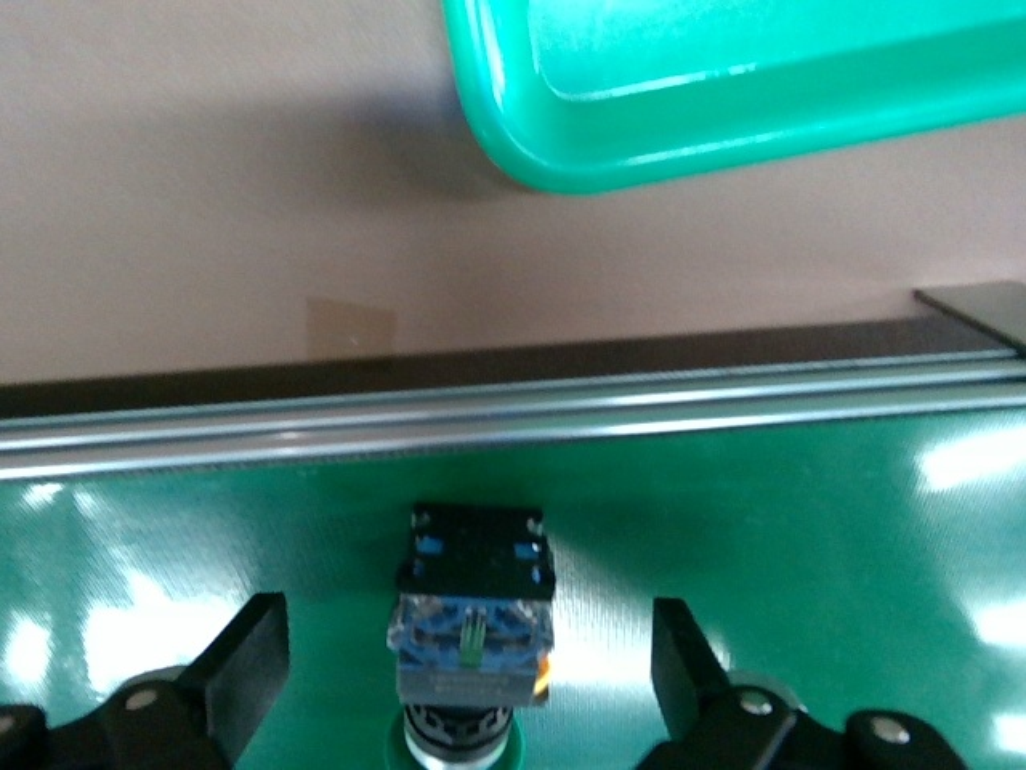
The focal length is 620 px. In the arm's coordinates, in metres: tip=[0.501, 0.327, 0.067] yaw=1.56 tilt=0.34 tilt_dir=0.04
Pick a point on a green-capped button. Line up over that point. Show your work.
Green-capped button: at (470, 620)
Where the gripper would land: (476, 613)
Gap right in the picture ≈ 0.000 m
Gap up in the picture ≈ 0.012 m
Picture right, in the arm's axes = (cos(yaw), sin(yaw)) = (cos(1.56), sin(1.56)) = (0.011, 1.000)
Picture up, in the arm's axes = (-sin(yaw), cos(yaw)) = (-1.000, 0.011)
Move = gap right * picture right + gap up * picture up = 0.000 * (0.011, 1.000) + 0.012 * (-1.000, 0.011) = (-0.012, 0.000) m
New position = tip + move = (0.501, 0.327) + (-0.012, 0.000) = (0.489, 0.327) m
Distance to move = sqrt((-0.012)^2 + 0.000^2) = 0.012 m
Lined up before moving (within 0.02 m)? 0.012 < 0.02, so yes
